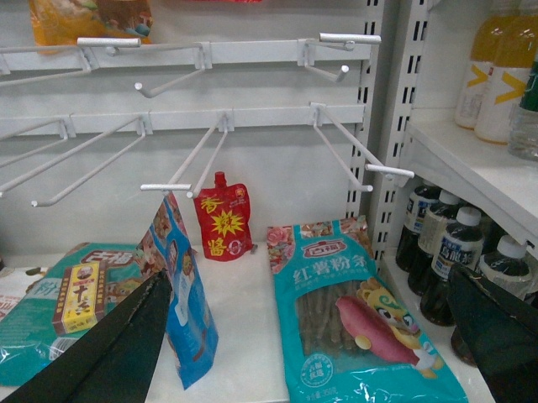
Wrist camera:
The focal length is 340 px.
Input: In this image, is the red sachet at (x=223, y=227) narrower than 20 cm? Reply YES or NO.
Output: YES
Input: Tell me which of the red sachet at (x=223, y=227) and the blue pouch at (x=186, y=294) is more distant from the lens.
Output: the red sachet
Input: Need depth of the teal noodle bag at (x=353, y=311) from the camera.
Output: around 46.3 cm
